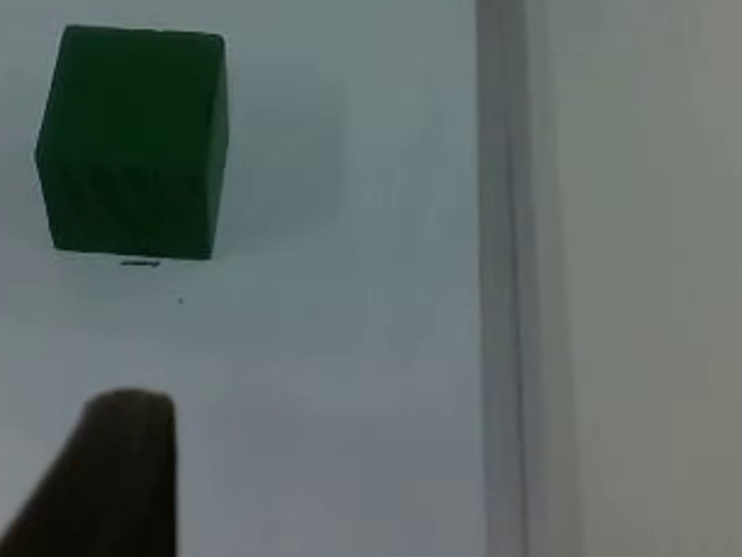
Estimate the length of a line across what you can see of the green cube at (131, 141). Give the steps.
Real size ≈ 6.8 cm
Edges: (125, 255), (137, 29)
Apparent size = √((137 - 125)² + (255 - 29)²) = 226 px
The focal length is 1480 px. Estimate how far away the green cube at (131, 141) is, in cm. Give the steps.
Depth = focal length × real size / apparent size = 1480 × 6.8 / 226 = 44.5 cm
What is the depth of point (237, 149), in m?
0.472
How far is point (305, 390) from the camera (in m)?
0.415
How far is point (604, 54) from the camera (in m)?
0.494
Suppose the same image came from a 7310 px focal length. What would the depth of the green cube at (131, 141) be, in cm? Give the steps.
Depth = focal length × real size / apparent size = 7310 × 6.8 / 226 = 219.9 cm
